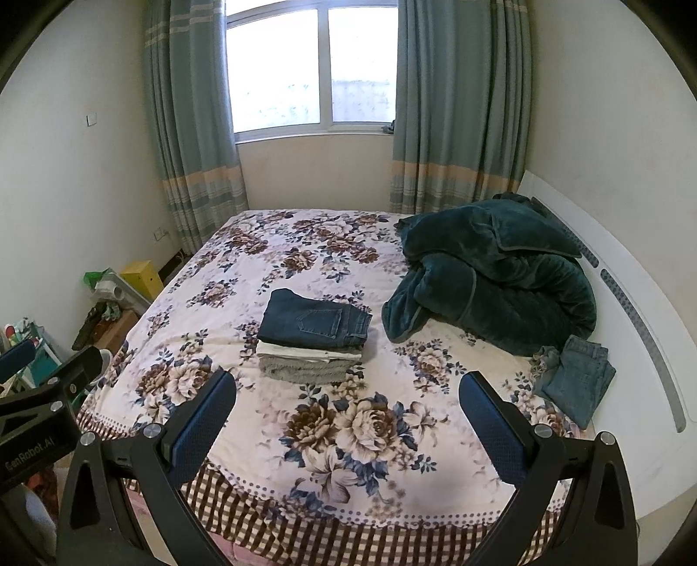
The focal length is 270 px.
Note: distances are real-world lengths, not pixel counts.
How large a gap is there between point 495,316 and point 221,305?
1.052 meters

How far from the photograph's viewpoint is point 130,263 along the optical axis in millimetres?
1652

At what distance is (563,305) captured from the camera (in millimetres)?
761

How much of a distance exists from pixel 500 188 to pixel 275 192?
1.650m

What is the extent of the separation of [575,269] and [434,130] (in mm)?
1198

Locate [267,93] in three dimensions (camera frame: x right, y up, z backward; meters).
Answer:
(-0.595, 1.505, -1.543)

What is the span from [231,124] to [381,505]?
89.04 inches

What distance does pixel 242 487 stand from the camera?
0.508 metres

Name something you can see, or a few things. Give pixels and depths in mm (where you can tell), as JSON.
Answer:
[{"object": "dark green blanket", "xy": [492, 270], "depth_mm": 839}, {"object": "white headboard", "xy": [645, 314]}]

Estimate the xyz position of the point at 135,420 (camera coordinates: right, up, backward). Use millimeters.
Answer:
(-702, -422, -605)

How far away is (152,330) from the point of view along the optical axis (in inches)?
37.12

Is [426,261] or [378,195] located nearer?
[426,261]

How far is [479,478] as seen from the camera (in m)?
0.518

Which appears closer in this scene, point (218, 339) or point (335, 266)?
point (218, 339)

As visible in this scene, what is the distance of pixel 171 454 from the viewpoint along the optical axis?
6.5 cm

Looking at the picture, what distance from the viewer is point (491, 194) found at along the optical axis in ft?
5.115

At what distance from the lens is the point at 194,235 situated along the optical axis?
2147 mm

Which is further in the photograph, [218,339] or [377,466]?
[218,339]
